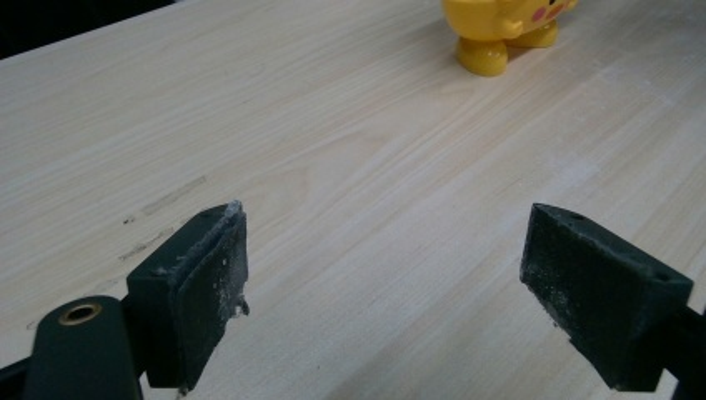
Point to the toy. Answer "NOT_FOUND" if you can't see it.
(498, 32)
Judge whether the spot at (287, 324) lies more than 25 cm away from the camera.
No
